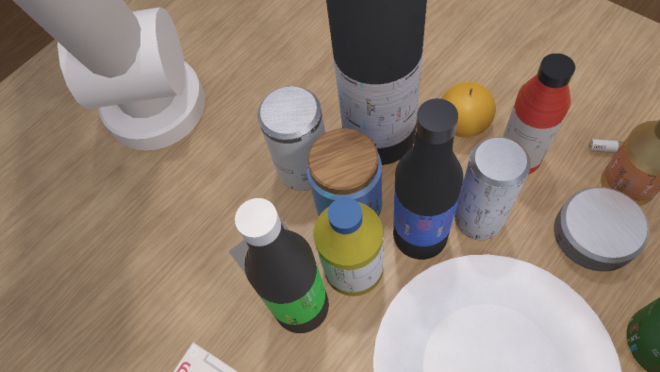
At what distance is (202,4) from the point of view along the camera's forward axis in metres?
0.81

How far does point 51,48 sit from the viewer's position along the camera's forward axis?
797 millimetres

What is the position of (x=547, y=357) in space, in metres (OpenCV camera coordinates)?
(0.212, 0.167, 0.537)

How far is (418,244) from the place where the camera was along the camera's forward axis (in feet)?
1.83

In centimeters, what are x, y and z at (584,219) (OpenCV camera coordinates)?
(26.0, 3.4, 56.6)

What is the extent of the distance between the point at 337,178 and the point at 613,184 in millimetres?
305

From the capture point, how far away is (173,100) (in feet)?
2.25

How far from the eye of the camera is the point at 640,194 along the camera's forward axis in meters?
0.58

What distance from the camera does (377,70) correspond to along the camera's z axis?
0.50 metres

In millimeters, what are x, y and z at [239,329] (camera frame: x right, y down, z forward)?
(-97, 153, 581)

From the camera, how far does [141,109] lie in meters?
0.66

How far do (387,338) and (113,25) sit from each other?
41.1cm

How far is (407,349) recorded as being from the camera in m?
0.55

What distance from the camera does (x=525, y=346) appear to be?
543 mm

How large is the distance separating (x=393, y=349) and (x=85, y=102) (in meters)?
0.44
